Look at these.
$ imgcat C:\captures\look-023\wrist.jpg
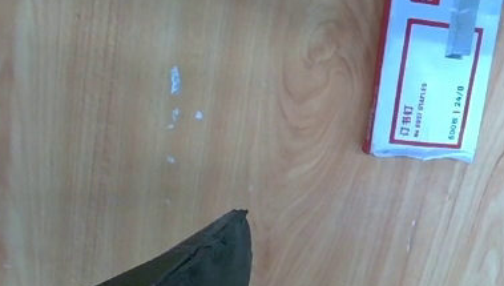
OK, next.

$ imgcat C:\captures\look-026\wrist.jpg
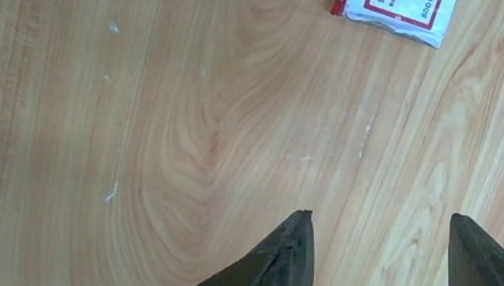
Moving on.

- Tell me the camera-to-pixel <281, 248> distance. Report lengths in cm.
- 11.4 cm.
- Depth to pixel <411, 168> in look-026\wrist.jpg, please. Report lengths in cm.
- 22.0 cm.
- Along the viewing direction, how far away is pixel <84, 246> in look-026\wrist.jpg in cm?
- 20.3 cm.
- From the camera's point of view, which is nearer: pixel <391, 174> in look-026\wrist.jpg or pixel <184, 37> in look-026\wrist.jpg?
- Pixel <184, 37> in look-026\wrist.jpg.
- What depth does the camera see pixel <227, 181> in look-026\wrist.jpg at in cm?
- 20.7 cm.
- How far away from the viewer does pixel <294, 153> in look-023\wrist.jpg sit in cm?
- 20.5 cm.
